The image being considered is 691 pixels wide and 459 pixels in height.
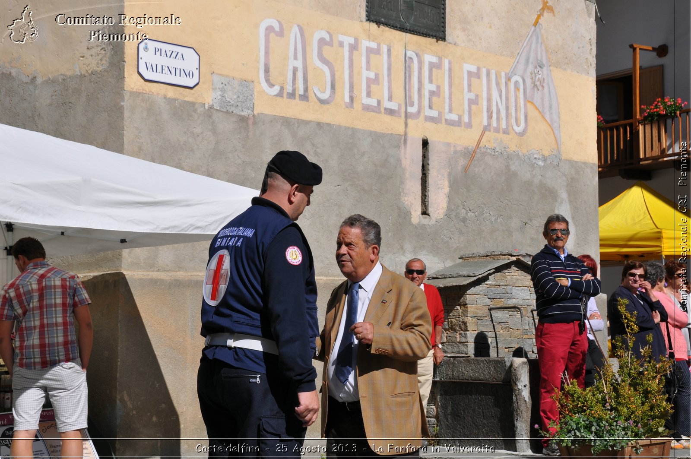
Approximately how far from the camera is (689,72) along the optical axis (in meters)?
16.8

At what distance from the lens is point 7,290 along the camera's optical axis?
19.3 ft

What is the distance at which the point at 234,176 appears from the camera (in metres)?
8.07

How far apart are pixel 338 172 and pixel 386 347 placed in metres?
4.90

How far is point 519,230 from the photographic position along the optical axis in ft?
34.9

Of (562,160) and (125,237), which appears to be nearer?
(125,237)

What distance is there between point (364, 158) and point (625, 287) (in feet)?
10.1

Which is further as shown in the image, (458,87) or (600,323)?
(458,87)

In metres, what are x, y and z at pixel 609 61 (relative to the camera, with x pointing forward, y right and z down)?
(18.67, 6.04, -3.85)

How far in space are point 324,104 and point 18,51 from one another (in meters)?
3.12

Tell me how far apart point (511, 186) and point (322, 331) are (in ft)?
20.8

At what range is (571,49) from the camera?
11445 mm

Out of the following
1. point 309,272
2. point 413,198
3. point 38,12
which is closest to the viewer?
point 309,272

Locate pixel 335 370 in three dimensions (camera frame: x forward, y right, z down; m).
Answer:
(4.33, -0.05, 0.75)

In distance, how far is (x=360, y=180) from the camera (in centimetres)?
908

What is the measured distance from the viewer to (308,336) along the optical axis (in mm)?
3432

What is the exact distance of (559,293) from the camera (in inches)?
280

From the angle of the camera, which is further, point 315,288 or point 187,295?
point 187,295

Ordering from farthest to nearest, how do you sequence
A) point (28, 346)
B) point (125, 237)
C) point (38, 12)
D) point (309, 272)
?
1. point (38, 12)
2. point (125, 237)
3. point (28, 346)
4. point (309, 272)

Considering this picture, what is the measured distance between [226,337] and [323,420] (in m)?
1.14

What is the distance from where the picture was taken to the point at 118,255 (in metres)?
7.27

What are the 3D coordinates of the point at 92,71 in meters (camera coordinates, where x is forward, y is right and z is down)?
(7.63, -2.37, -1.48)

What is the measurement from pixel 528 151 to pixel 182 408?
582cm
